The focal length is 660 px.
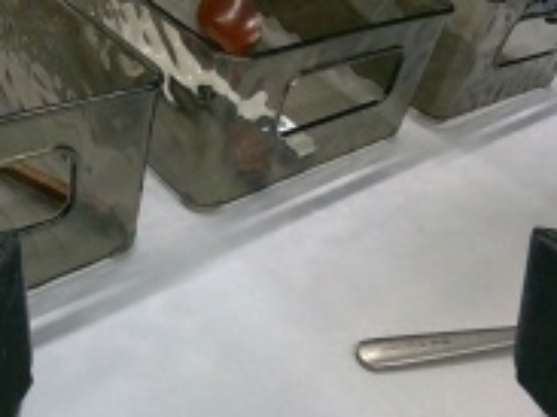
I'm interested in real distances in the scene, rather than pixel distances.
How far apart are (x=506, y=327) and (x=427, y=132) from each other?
0.149 m

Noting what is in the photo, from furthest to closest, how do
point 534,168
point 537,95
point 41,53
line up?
point 537,95
point 534,168
point 41,53

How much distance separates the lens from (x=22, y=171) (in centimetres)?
26.8

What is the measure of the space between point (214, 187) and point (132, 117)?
74mm

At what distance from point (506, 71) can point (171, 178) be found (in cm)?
23.3

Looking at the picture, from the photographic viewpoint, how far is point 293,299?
26.2 centimetres

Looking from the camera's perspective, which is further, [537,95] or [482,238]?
[537,95]

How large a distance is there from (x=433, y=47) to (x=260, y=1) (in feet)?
0.490

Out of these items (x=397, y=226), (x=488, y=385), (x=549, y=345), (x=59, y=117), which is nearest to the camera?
(x=549, y=345)

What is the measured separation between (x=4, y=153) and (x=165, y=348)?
0.286 ft

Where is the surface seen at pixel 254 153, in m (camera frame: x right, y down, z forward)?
(-0.011, -0.023, 0.286)

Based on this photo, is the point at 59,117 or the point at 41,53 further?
the point at 41,53

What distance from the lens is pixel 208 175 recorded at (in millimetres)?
278

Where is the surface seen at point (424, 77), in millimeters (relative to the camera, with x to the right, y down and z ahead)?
(83, -75, 390)

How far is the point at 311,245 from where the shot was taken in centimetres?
29.1

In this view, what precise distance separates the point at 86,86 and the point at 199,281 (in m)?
0.088

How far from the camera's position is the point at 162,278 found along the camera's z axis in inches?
9.97

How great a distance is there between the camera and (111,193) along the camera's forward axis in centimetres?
23.1

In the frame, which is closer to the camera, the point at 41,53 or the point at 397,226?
the point at 41,53

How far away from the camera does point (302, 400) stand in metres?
0.226

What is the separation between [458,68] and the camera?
1.237 ft

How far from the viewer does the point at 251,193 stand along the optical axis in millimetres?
305

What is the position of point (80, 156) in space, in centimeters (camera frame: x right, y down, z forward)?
(-6.4, -1.7, 20.9)
